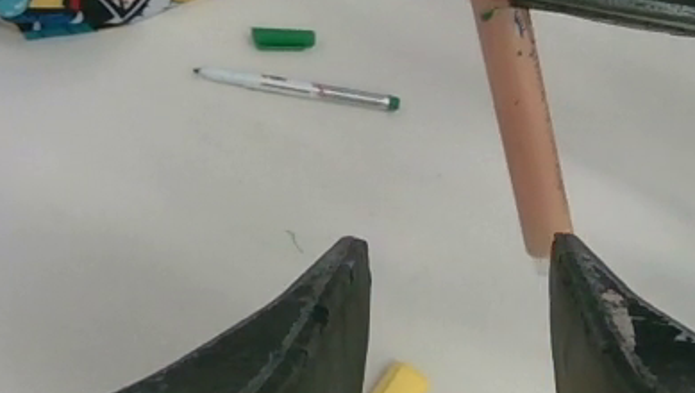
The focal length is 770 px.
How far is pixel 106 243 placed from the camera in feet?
1.44

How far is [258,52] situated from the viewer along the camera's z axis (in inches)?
20.63

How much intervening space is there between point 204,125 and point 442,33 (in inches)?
7.53

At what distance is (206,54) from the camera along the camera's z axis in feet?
1.69

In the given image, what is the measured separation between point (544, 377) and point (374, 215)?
0.455ft

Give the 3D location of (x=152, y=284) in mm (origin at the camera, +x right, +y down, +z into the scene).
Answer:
(-100, 46, 430)

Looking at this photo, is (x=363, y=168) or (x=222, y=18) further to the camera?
(x=222, y=18)

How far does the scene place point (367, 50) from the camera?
54.2cm

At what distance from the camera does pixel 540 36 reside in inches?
23.08

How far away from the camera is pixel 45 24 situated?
48.5 centimetres

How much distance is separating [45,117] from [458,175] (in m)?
0.25

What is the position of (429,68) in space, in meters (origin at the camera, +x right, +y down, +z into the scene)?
(0.059, -0.091, 0.545)

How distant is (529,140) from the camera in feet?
0.49

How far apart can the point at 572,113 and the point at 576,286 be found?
1.529ft

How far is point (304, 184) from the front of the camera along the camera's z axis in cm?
47.8

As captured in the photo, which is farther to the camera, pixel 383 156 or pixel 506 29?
pixel 383 156

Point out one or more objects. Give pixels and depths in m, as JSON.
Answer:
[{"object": "green cap", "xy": [281, 38], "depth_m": 0.523}, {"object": "green-ended pen", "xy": [299, 90], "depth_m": 0.508}]

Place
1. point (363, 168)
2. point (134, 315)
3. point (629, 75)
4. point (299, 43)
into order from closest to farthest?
point (134, 315), point (363, 168), point (299, 43), point (629, 75)
